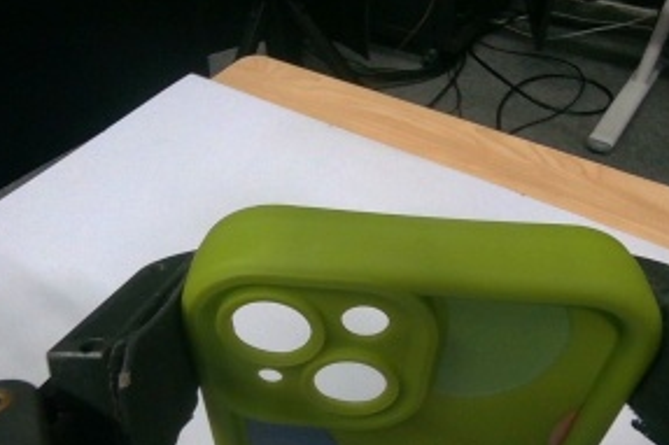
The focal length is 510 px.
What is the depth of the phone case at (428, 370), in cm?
8.0
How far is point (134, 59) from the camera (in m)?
1.19
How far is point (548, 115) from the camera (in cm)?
153.3
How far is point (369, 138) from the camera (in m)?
0.52
